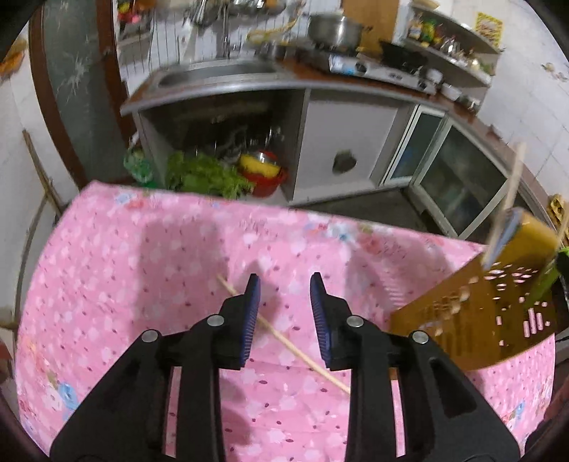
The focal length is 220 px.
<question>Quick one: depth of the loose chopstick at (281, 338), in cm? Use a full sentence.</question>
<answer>From the viewpoint of this photo, the loose chopstick at (281, 338) is 18.0 cm away.</answer>
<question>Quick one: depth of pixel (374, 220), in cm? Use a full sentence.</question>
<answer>From the viewpoint of this photo, pixel (374, 220) is 127.0 cm away.</answer>
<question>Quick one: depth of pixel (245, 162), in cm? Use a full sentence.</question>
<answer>From the viewpoint of this photo, pixel (245, 162) is 92.6 cm away.</answer>
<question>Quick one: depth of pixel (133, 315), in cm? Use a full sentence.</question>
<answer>From the viewpoint of this photo, pixel (133, 315) is 17.1 cm away.</answer>
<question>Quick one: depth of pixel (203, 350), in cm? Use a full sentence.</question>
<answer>From the viewpoint of this photo, pixel (203, 350) is 6.2 cm away.</answer>
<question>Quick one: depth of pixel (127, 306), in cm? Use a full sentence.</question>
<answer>From the viewpoint of this photo, pixel (127, 306) is 17.4 cm away.</answer>
